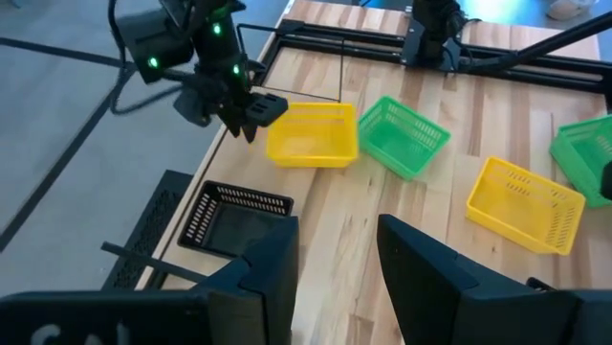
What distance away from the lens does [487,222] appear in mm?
512

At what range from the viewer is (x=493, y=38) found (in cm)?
74.5

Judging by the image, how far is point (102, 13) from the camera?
7.951 feet

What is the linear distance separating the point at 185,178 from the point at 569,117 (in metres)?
0.97

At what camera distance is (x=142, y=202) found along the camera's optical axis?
158.4 cm

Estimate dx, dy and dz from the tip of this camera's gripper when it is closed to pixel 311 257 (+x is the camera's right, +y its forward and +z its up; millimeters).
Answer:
(-6, 427, -122)

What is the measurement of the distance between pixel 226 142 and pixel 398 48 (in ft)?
1.54

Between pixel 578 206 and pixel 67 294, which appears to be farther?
pixel 578 206

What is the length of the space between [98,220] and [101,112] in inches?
29.67

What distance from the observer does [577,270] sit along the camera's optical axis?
490 mm

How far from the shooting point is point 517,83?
678mm

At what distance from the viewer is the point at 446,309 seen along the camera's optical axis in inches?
2.47

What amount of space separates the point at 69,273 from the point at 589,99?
1.98m

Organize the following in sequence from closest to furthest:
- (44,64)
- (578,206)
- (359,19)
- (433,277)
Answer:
(433,277) < (578,206) < (359,19) < (44,64)

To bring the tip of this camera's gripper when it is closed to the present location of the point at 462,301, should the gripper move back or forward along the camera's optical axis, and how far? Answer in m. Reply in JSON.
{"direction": "back", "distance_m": 0.052}

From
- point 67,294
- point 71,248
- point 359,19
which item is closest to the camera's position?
point 67,294

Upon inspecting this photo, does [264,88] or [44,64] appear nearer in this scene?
[264,88]

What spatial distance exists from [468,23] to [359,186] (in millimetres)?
539

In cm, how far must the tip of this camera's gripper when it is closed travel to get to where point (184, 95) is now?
37.7

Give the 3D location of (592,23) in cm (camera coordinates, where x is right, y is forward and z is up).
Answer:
(50.4, 54.7, 27.0)

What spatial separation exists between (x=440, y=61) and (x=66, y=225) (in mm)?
1826

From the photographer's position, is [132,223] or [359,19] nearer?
[359,19]

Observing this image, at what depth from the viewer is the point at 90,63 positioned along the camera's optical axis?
7.040ft

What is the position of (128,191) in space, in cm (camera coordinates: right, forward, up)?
(-95.2, 162.3, -8.2)

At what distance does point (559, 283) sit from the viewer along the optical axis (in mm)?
484

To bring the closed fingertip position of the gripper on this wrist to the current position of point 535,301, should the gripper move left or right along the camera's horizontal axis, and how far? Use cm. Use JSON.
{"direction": "right", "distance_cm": 2.0}

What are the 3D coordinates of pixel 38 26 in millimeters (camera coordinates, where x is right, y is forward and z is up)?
(-2119, 2406, 1167)
